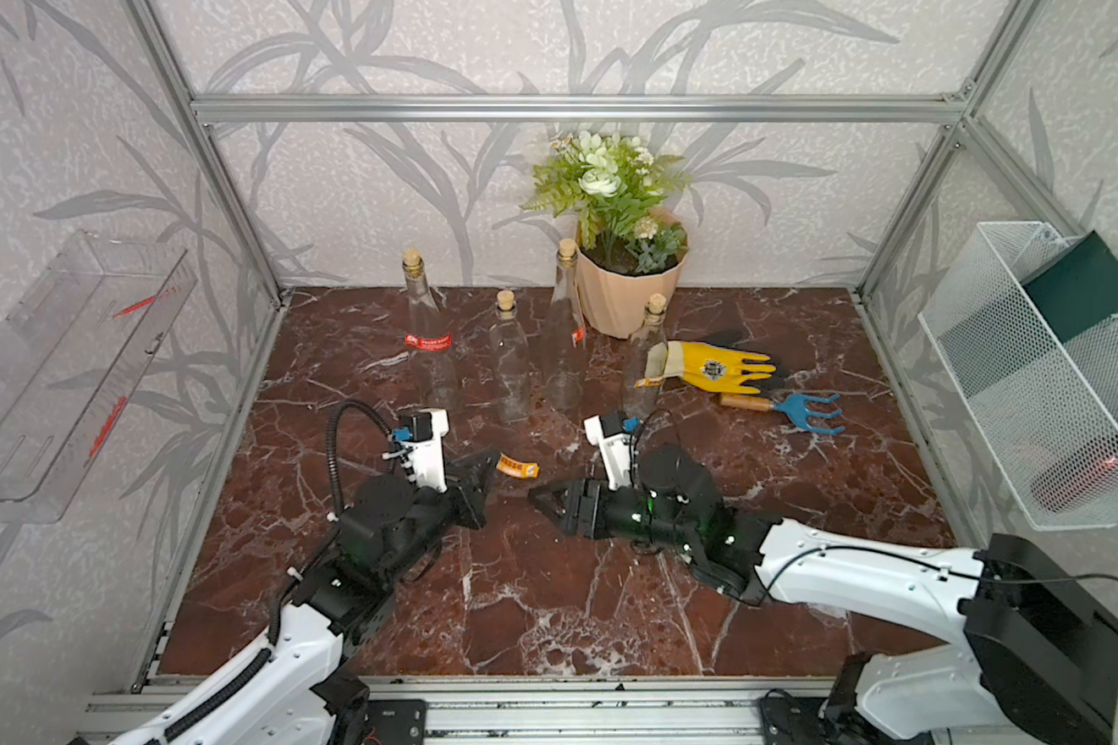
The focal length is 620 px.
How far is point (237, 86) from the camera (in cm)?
95.2
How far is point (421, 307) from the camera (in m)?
0.88
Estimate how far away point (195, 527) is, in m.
0.97
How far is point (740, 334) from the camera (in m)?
1.16
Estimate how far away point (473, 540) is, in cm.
91.1
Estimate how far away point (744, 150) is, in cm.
105.1
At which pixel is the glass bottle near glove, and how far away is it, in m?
(647, 350), 1.075 m
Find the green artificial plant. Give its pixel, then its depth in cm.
(614, 188), 95.8 cm
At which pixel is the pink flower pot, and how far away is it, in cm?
(613, 303), 106.5 cm
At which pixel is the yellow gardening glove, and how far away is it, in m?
(700, 365), 1.094 m
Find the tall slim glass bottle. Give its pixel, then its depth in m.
(566, 349), 1.011 m
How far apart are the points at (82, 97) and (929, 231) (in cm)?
129.4
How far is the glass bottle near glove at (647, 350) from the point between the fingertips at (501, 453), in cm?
39.5
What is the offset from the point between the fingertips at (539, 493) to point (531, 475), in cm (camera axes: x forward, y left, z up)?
2.7, 1.0, 1.6
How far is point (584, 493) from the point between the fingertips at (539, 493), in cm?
9.1
